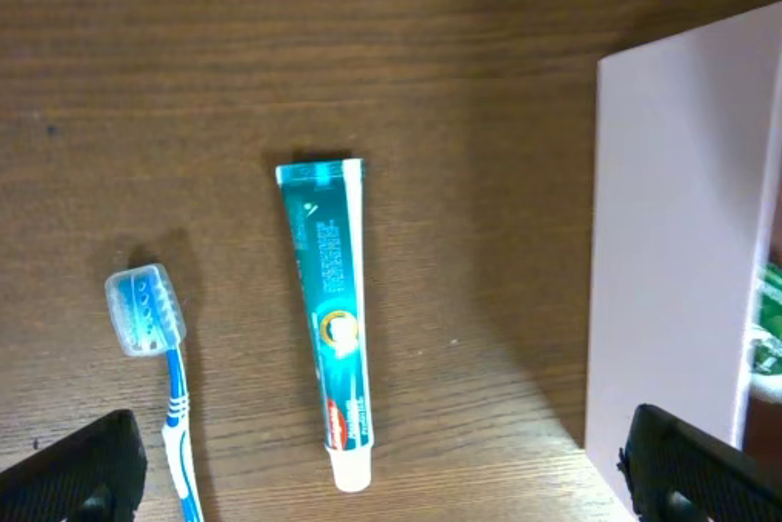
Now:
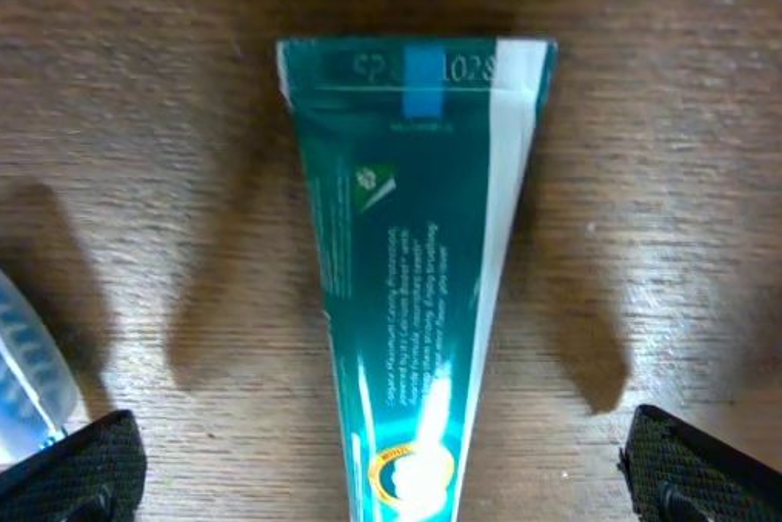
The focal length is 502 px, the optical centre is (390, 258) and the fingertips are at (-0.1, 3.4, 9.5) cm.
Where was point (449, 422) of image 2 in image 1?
[351, 300]
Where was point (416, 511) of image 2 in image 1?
[343, 349]
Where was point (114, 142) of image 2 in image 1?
[213, 210]
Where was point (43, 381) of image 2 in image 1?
[176, 319]
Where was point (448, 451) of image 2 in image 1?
[353, 316]
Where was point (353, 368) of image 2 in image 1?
[309, 279]
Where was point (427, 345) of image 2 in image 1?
[336, 265]
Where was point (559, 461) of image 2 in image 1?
[415, 344]
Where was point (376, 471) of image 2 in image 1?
[323, 328]
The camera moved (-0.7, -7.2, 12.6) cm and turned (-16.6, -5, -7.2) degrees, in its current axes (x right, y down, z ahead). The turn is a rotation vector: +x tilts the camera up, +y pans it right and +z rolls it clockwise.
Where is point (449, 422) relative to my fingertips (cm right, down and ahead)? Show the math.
Same point in image 1: (351, 300)
Lens distortion: small
Without the rotation = (351, 300) rotated by (16.6, 5, 7.2) degrees = (399, 151)
Parallax in y = 151 - 422 = -271 px
Pixels from centre = 151 - 258 = -107 px
Depth = (focal length * move down - pixels from centre * move ahead) / parallax = (502 * (-7.2) - (-107) * 12.6) / (-271) = (-3614.4 - (-1348.2)) / (-271) = -2266.2 / (-271) = 8.4 cm
Right of the camera = (x - centre x) * depth / focal length = (449 - 390) * 8.4 / 502 = 1.0 cm
Down from the camera = (y - centre y) * depth / focal length = (422 - 258) * 8.4 / 502 = 2.7 cm
Offset = (right, down, depth) - fingertips = (1.0, 2.7, 8.4) - (-0.1, 3.4, 9.5) = (1.1, -0.7, -1.1) cm
Is that point where the fingertips would close? maybe
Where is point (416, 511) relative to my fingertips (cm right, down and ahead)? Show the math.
Same point in image 1: (343, 349)
Lens distortion: small
Without the rotation = (343, 349) rotated by (16.6, 5, 7.2) degrees = (386, 199)
Parallax in y = 199 - 511 = -312 px
Pixels from centre = 199 - 258 = -59 px
Depth = (focal length * move down - pixels from centre * move ahead) / parallax = (502 * (-7.2) - (-59) * 12.6) / (-312) = (-3614.4 - (-743.4)) / (-312) = -2871 / (-312) = 9.2 cm
Right of the camera = (x - centre x) * depth / focal length = (416 - 390) * 9.2 / 502 = 0.5 cm
Down from the camera = (y - centre y) * depth / focal length = (511 - 258) * 9.2 / 502 = 4.6 cm
Offset = (right, down, depth) - fingertips = (0.5, 4.6, 9.2) - (-0.1, 3.4, 9.5) = (0.6, 1.2, -0.3) cm
Is that point where the fingertips would close? maybe
